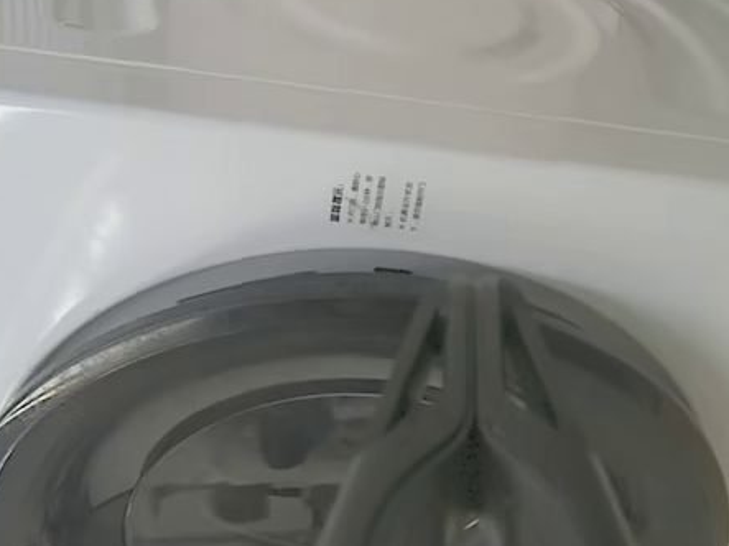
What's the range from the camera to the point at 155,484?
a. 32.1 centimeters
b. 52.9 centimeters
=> b
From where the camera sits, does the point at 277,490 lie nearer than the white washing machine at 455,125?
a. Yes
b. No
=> b
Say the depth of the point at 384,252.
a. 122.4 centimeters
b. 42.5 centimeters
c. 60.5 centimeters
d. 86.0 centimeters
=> b
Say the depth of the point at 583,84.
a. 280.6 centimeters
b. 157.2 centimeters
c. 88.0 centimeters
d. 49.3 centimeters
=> d
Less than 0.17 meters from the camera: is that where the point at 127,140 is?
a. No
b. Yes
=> a
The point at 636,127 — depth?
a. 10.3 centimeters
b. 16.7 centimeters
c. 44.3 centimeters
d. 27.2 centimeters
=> c
